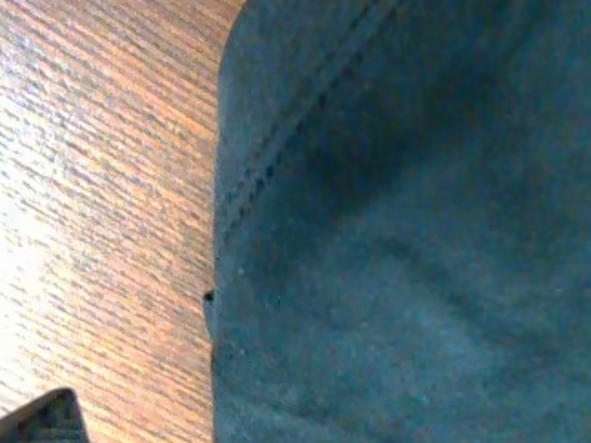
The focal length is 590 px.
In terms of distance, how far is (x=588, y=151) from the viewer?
0.111 metres

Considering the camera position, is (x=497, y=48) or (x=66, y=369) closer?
(x=497, y=48)

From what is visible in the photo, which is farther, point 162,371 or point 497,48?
point 162,371

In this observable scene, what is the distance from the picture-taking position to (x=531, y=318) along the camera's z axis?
12.0 centimetres

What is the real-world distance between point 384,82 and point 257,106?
25mm

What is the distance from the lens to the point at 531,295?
0.390ft

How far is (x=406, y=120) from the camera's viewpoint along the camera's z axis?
11.2 centimetres

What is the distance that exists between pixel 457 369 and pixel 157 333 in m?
0.065

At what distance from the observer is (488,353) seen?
0.403 feet

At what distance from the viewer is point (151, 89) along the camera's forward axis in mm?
120

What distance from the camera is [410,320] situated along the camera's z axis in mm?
123

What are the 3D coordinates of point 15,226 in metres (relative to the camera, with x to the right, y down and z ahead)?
(-0.057, 0.001, 0.130)

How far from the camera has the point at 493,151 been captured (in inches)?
4.43

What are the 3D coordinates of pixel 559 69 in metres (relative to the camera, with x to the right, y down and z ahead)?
(0.051, -0.029, 0.108)

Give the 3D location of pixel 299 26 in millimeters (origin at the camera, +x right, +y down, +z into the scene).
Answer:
(1, -37, 111)

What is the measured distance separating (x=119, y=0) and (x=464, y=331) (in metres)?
0.096

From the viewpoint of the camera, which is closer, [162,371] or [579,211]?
[579,211]

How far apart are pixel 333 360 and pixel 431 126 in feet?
0.175

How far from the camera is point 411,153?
0.114 m

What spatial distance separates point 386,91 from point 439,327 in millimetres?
51

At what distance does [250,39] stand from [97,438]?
9.5 centimetres
